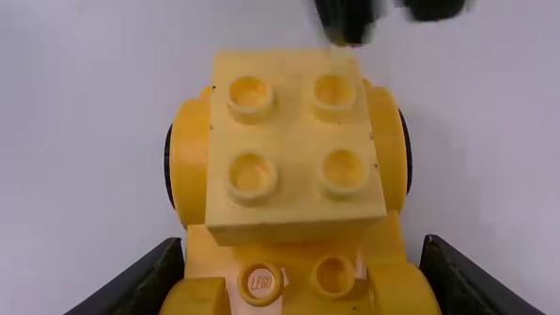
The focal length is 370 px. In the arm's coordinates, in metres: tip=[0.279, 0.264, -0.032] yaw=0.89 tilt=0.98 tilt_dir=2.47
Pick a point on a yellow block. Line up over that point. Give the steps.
Yellow block: at (293, 172)
Going straight down, the gripper lands at: (304, 258)
Error right in the image ≈ -0.002 m
Error up in the image ≈ 0.011 m
Image right, in the arm's axes = (cos(yaw), sin(yaw)) = (cos(0.89), sin(0.89)) = (0.629, 0.777)
Image up, in the arm's axes = (-sin(yaw), cos(yaw)) = (-0.777, 0.629)
Move = error right × image right + error up × image up = -0.002 × (0.629, 0.777) + 0.011 × (-0.777, 0.629) = (-0.010, 0.005) m
Goal = tip + move = (0.279, 0.264) + (-0.010, 0.005) = (0.269, 0.269) m
Distance to move = √((-0.010)² + 0.005²) = 0.011 m
Lined up before the move (within 0.02 m)? 0.011 < 0.02, so yes
